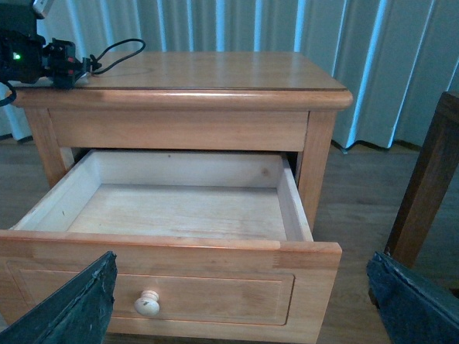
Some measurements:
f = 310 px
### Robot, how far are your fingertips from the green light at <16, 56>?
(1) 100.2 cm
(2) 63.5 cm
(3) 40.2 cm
(3) 40.2 cm

